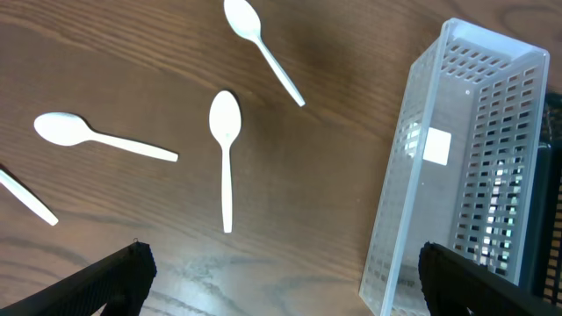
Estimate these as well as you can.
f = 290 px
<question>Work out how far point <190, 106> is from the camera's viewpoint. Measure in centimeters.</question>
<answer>Roughly 35.3 cm.</answer>
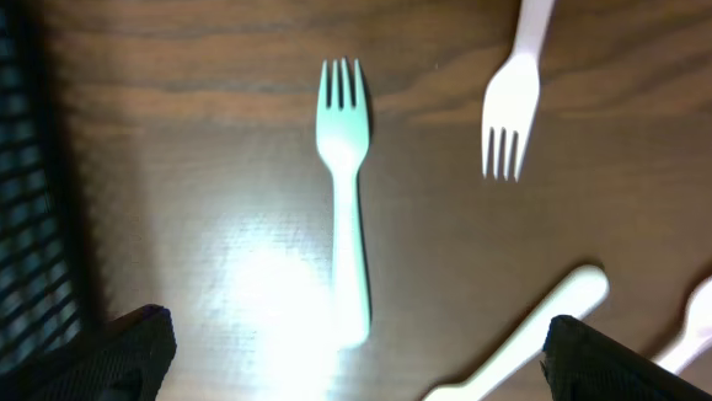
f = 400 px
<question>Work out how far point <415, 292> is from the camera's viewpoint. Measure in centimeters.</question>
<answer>Roughly 23.3 cm.</answer>
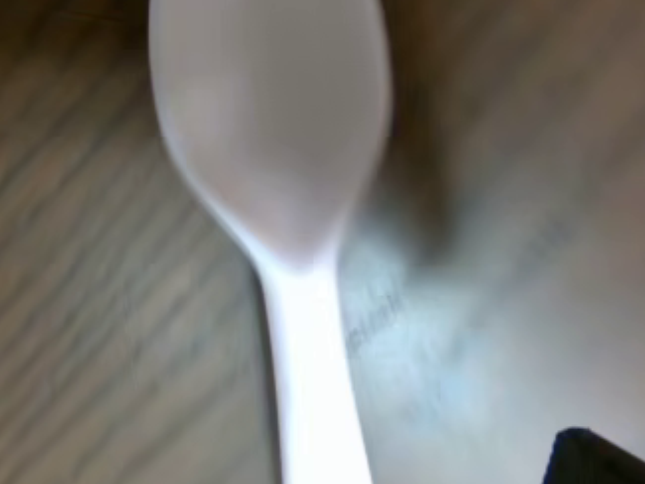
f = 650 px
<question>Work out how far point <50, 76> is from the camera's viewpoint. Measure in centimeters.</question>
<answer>Roughly 9.2 cm.</answer>
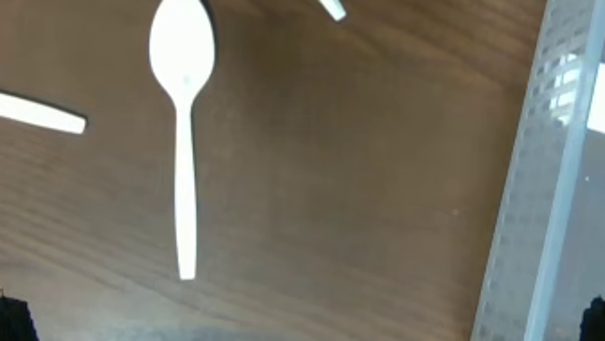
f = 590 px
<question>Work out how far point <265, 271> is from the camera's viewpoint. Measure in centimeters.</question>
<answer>Roughly 35.0 cm.</answer>
